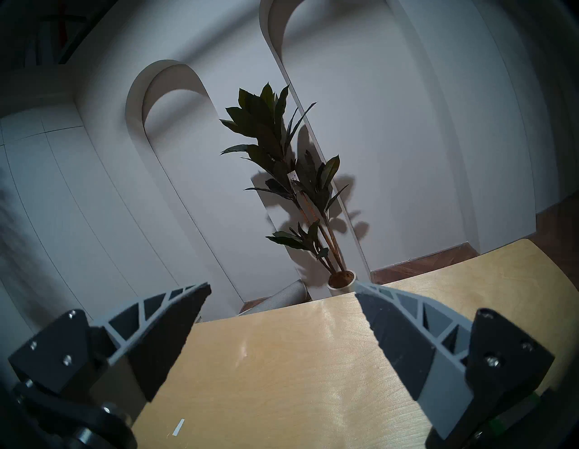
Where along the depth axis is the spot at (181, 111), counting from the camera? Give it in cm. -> 162.9
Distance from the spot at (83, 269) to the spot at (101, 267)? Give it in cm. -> 14.6
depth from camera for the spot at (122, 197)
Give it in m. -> 1.835
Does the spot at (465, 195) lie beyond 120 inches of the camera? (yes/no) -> No.
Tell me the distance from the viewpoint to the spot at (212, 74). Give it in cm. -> 130.8
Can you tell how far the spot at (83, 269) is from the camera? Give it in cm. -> 134.7
